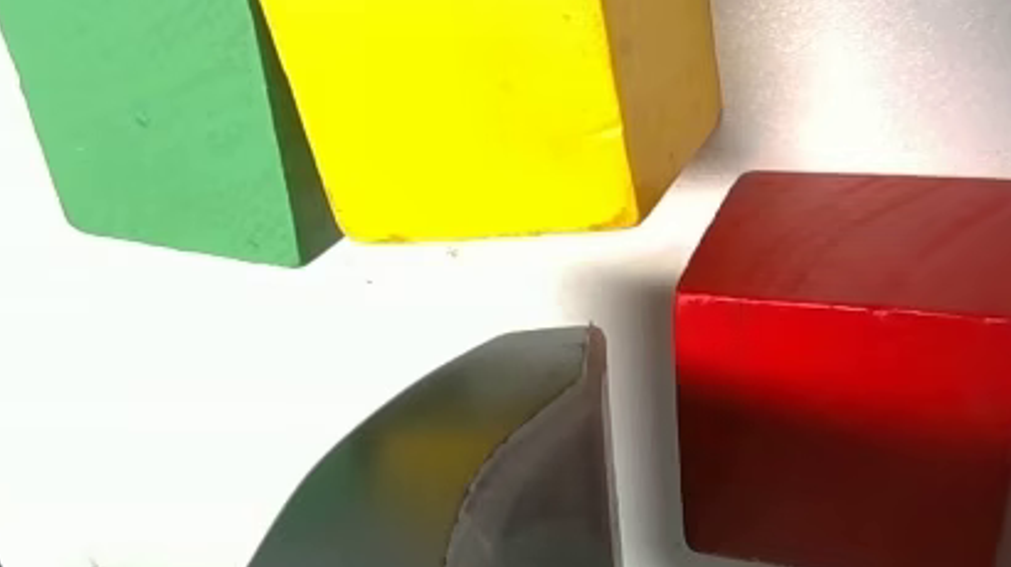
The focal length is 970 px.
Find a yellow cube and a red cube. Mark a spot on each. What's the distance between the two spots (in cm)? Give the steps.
Yellow cube: pixel (489, 11), depth ~ 9.9 cm
Red cube: pixel (856, 314), depth ~ 10.4 cm
Gap across the image ~ 5.0 cm
Depth gap = 10.4 - 9.9 = 0.5 cm
Total distance = sqrt(gap across the image**2 + depth gap**2) = sqrt(5.0**2 + 0.5**2) = 5.0 cm
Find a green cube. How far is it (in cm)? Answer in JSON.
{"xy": [166, 122], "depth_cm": 12.2}
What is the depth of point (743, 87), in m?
0.134
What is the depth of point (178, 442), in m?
0.222
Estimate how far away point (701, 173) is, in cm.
14.3
